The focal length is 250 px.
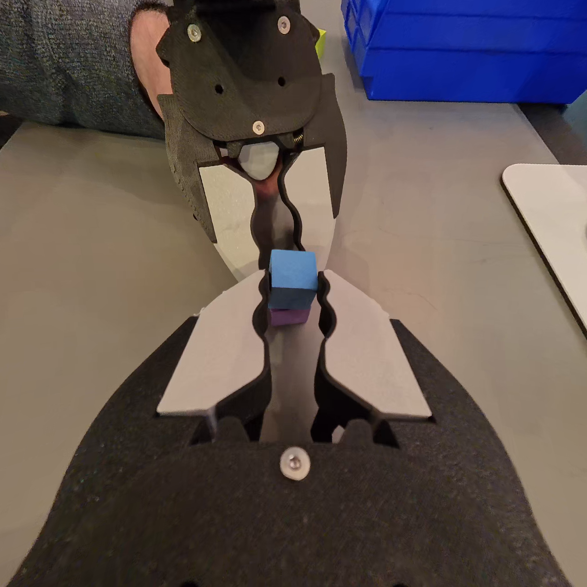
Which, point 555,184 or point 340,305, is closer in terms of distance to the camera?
point 340,305

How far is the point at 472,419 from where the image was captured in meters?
0.06

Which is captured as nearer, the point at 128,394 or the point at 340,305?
the point at 128,394

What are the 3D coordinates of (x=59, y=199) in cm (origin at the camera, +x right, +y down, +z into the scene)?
(-20.8, -8.3, 21.8)

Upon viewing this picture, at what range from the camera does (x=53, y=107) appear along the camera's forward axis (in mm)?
230

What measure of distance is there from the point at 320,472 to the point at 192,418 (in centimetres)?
3.3

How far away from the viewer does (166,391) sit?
0.07m

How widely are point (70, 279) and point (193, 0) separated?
0.19 m

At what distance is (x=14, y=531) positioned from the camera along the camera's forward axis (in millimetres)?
122

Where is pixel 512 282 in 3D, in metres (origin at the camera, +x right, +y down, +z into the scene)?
(0.175, -0.009, 0.196)

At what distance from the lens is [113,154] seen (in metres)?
0.25

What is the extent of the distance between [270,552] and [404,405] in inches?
1.68

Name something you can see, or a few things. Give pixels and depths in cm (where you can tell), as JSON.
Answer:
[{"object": "white board", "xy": [555, 222], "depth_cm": 22.1}, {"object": "blue cube", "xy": [292, 279], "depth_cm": 12.9}, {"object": "yellow-green cube", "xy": [320, 42]}, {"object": "grey table", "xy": [95, 254], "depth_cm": 19.5}, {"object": "purple cube", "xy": [287, 316], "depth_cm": 16.0}, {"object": "blue bin", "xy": [460, 47], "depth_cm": 25.9}]

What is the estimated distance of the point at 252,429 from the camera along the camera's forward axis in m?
0.14

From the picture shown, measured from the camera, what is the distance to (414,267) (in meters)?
0.20

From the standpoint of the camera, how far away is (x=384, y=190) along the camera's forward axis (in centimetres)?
23.8

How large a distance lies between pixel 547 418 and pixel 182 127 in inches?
10.58

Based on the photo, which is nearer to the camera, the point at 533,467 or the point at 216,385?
the point at 216,385
